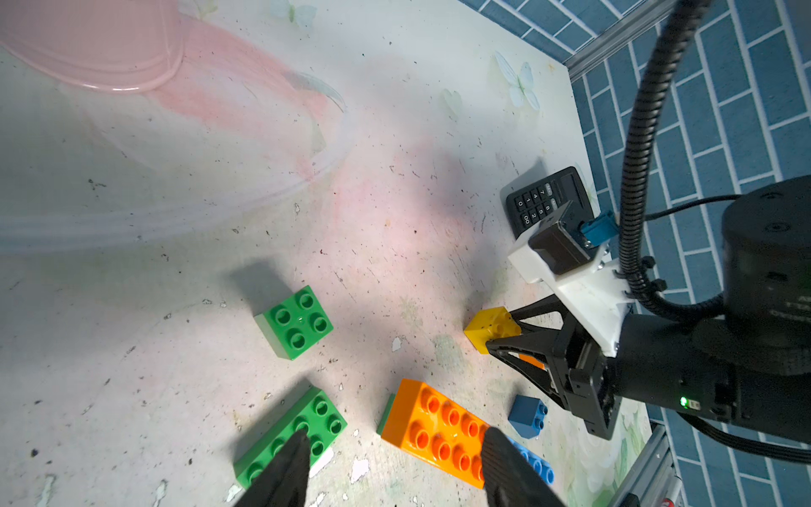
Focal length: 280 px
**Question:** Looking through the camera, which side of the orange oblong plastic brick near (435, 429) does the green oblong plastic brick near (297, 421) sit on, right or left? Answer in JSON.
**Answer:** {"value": "left"}

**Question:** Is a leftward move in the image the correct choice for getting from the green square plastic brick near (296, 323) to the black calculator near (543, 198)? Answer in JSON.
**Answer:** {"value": "no"}

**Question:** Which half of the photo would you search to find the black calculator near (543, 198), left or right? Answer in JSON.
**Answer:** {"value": "right"}

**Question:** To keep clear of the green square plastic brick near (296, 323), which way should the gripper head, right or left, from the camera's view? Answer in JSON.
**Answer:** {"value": "right"}

